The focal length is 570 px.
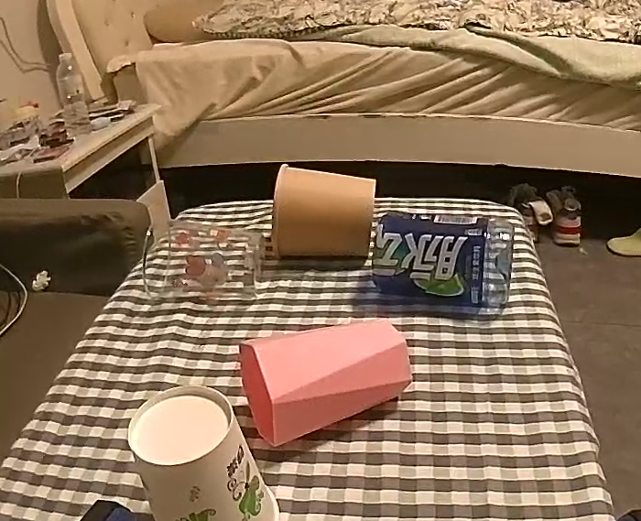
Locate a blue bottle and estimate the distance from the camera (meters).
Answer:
(441, 267), 0.429 meters

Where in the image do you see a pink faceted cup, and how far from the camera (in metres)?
(327, 377), 0.319 metres

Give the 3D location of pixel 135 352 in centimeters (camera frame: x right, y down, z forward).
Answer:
(-15.0, 7.0, 43.5)

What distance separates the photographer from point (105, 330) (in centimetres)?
46.4

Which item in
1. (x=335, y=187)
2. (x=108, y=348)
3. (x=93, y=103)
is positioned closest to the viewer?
(x=108, y=348)

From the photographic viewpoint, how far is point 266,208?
25.98 inches

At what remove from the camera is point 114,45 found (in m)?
1.649

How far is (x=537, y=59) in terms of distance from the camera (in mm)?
1342

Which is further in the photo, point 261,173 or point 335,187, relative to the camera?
point 261,173

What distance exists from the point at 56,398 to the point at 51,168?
34.94 inches

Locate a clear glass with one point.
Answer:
[203,272]

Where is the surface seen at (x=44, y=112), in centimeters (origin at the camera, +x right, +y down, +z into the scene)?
(-84.8, -47.8, 155.1)

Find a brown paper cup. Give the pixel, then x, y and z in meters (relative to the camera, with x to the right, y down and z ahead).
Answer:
(322, 212), at (0.002, -0.042, 0.497)

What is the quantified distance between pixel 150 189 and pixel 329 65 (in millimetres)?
602

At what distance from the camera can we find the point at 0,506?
30.1cm

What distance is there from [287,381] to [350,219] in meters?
0.218

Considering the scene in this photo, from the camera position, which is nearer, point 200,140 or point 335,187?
point 335,187

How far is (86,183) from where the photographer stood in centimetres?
137.9

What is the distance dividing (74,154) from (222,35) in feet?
2.235

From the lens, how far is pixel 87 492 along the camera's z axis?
0.312m

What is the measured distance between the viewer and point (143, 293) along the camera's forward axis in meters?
0.511
